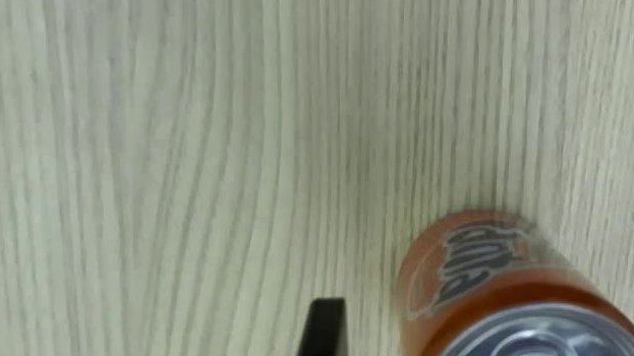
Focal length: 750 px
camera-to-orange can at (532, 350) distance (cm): 14
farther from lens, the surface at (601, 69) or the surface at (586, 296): surface at (601, 69)
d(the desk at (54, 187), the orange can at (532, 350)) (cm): 18
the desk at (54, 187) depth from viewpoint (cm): 26
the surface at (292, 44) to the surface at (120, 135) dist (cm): 6
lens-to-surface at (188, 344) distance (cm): 26
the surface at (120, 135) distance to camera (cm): 26
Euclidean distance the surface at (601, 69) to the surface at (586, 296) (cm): 12
